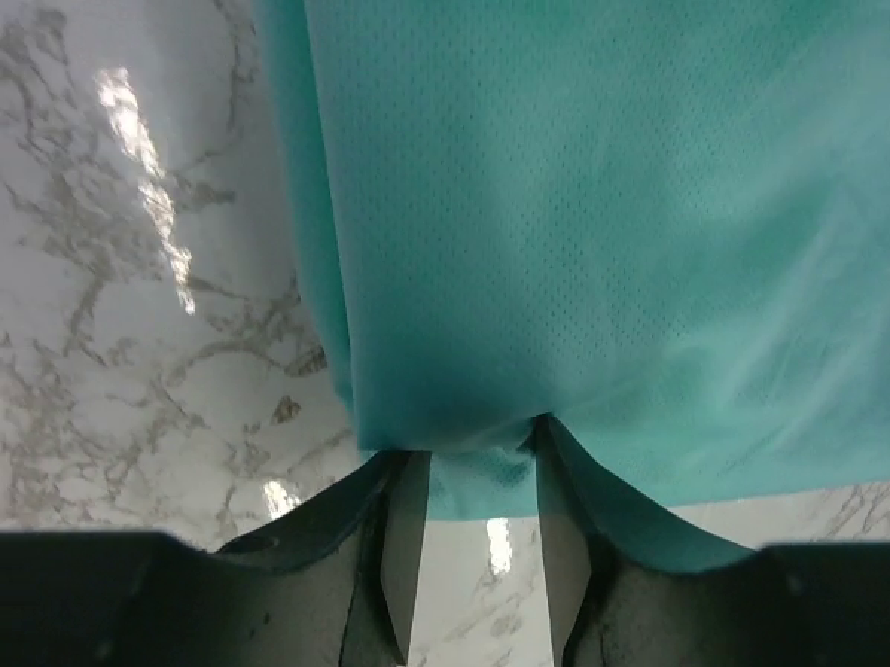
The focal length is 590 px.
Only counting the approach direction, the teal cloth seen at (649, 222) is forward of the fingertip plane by 0.021 m.
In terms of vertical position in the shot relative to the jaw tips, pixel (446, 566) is further down.
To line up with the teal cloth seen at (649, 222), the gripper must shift right.
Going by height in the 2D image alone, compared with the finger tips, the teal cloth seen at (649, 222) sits higher.
